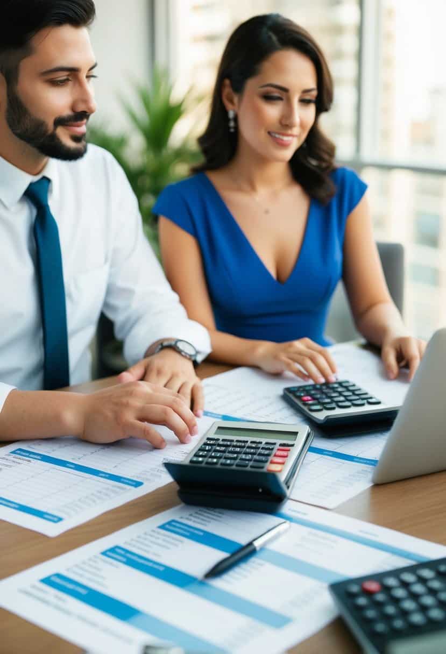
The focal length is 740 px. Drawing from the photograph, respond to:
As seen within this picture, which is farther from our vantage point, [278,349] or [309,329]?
[309,329]

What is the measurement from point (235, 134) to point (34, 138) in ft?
2.56

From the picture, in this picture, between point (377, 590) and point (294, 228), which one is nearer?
point (377, 590)

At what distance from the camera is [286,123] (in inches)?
72.7

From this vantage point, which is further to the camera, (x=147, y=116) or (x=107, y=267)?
(x=147, y=116)

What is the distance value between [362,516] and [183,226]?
1227mm

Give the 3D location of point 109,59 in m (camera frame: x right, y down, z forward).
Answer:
(-0.70, -1.65, 4.55)

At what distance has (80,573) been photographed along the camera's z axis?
760 millimetres

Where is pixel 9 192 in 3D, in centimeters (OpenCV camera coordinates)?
(-43, -27, 147)

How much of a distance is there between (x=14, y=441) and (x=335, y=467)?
19.3 inches

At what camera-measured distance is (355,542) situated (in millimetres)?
816

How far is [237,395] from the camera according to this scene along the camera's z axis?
133cm

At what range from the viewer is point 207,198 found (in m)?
2.04

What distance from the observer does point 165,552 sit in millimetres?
798

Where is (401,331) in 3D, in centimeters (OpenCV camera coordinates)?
(40, 1, 166)

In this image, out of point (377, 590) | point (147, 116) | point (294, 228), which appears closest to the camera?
point (377, 590)

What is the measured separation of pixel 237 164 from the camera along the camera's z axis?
2.08 meters

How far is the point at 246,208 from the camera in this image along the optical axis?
2043 millimetres

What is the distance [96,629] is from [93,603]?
0.14 ft

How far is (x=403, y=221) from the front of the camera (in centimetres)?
427

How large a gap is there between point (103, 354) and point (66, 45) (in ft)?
2.98

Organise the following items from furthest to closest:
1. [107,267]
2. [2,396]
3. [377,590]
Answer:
[107,267], [2,396], [377,590]

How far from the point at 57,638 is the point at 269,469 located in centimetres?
35
